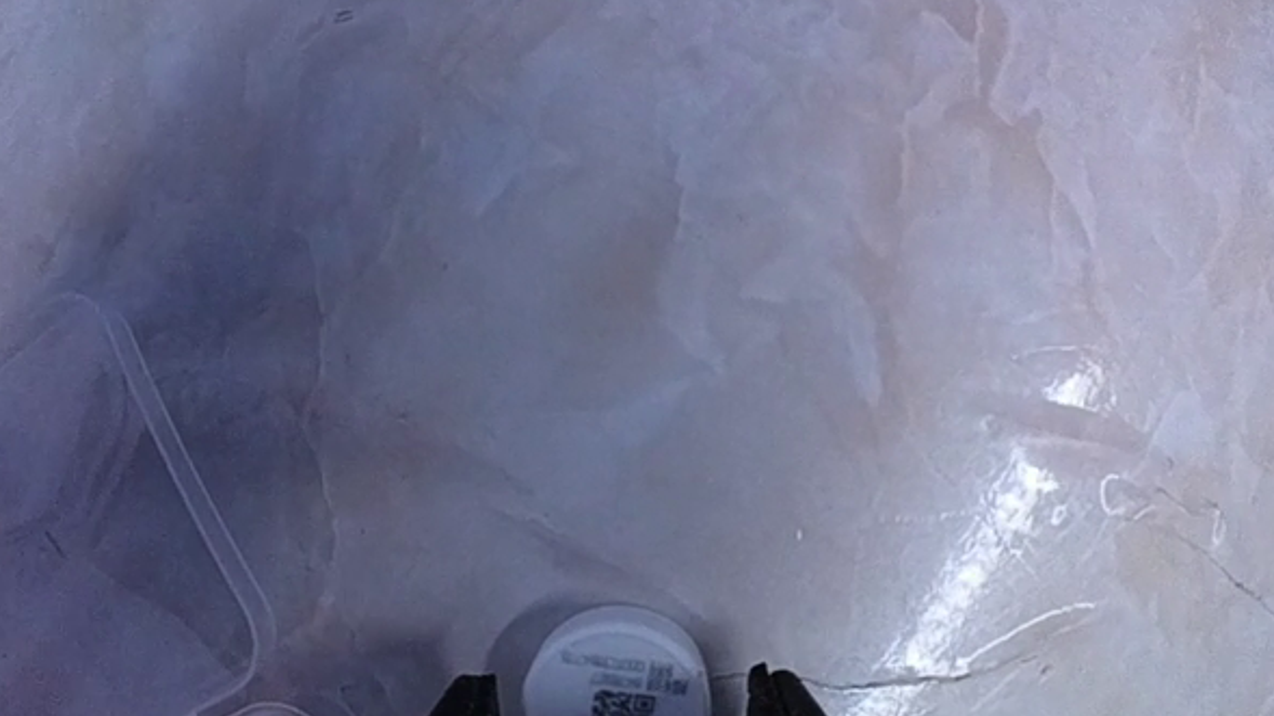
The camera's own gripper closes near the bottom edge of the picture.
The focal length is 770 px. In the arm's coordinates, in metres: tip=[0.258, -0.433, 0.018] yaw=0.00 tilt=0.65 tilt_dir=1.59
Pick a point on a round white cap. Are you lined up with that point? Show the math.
Round white cap: pixel (617, 699)
Going straight down, the gripper lands at: (624, 694)
Error right in the image ≈ -0.001 m
Error up in the image ≈ -0.001 m
Image right, in the arm's axes = (cos(yaw), sin(yaw)) = (cos(0.00), sin(0.00)) = (1.000, 0.000)
Image up, in the arm's axes = (-sin(yaw), cos(yaw)) = (0.000, 1.000)
Move = error right · image right + error up · image up = -0.001 · (1.000, 0.000) + (-0.001) · (0.000, 1.000) = (-0.001, -0.001) m
Goal = tip + move = (0.258, -0.433) + (-0.001, -0.001) = (0.257, -0.434) m
Length of the move = √((-0.001)² + (-0.001)²) = 0.001 m
Lined up (within 0.02 m)? 0.001 < 0.02, so yes
